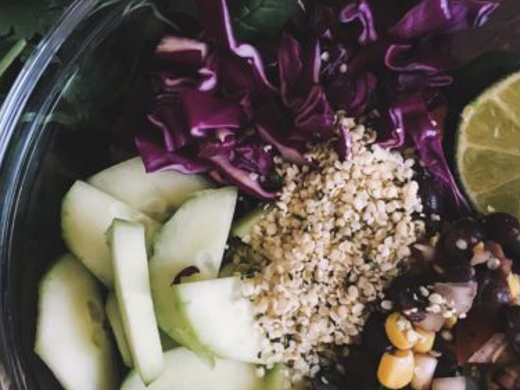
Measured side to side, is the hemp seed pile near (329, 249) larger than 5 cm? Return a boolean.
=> False
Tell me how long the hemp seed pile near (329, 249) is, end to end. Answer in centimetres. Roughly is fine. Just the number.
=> 6
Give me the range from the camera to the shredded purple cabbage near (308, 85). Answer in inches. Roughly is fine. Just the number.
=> 14
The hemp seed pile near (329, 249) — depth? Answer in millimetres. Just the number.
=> 339
